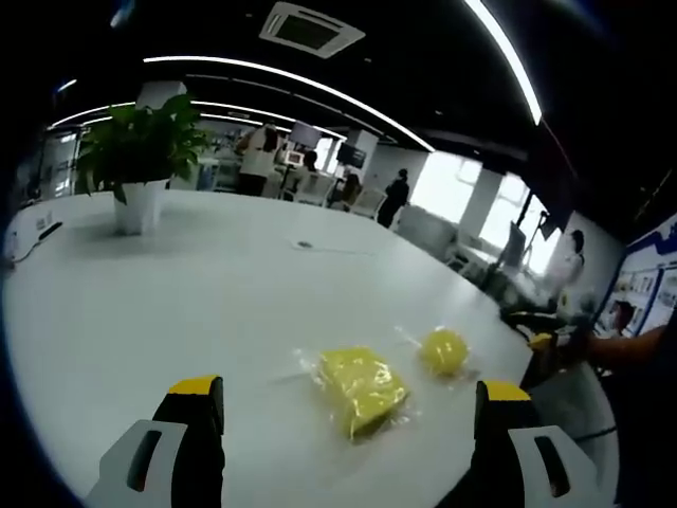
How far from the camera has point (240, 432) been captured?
146 mm

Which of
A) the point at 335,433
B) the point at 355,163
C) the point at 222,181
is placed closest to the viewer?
the point at 335,433

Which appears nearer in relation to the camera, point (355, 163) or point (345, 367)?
point (345, 367)

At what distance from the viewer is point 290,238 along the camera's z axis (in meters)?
0.606

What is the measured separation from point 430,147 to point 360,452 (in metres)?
6.022

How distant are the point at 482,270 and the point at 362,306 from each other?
2108mm

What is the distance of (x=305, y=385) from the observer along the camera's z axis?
0.732 ft

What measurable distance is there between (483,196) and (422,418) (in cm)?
521.8

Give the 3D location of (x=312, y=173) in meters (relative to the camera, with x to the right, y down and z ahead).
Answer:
(-0.456, -1.253, 2.508)

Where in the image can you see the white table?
(159,296)

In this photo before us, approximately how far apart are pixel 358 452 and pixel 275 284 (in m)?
0.299

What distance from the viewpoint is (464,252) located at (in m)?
2.195

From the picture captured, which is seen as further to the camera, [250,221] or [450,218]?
[450,218]

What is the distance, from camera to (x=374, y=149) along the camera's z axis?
19.872ft

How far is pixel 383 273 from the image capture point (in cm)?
60.9

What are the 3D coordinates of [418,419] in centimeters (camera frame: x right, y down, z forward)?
(8.2, 17.2, 22.0)

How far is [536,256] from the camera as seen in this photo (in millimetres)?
3081

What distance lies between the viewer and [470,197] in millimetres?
4355
